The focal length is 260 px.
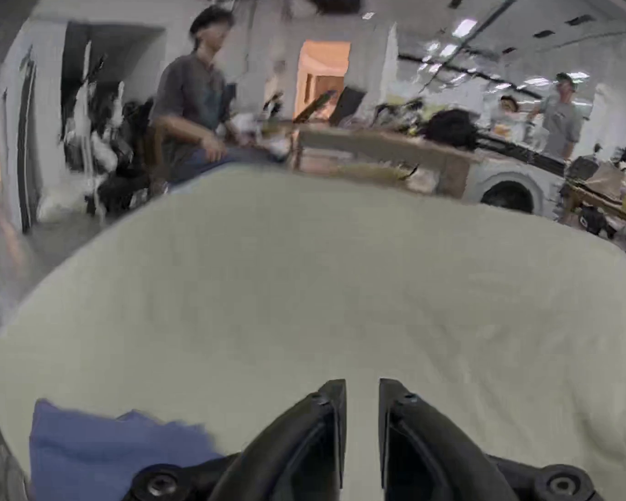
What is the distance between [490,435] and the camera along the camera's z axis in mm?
176

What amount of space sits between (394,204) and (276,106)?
315.4 centimetres

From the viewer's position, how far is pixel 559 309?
0.326m

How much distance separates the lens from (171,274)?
0.403m

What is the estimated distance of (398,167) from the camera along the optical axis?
1740 mm

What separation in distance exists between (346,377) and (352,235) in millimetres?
332

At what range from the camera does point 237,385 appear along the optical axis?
247mm

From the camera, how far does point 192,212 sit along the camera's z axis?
24.25 inches

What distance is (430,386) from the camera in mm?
238

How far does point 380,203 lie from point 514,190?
923 mm

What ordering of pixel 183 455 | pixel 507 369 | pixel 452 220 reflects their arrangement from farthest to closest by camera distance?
pixel 452 220 → pixel 507 369 → pixel 183 455

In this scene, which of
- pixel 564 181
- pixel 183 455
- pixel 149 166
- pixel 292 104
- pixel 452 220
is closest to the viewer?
pixel 183 455

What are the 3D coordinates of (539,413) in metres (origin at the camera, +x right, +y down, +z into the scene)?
(0.255, 0.190, 0.180)

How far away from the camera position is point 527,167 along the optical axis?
96.5 cm

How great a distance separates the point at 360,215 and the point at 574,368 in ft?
1.823

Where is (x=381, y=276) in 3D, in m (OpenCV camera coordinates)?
(0.111, 0.042, 0.413)

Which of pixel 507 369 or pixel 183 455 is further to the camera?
pixel 507 369

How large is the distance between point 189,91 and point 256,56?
4985 millimetres

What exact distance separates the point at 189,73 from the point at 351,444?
1.422 m

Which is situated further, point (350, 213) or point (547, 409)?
point (350, 213)

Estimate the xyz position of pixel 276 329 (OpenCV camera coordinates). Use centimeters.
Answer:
(-4.8, 9.7, 31.5)

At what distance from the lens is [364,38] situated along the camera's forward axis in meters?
4.426

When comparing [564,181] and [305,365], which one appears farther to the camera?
[564,181]
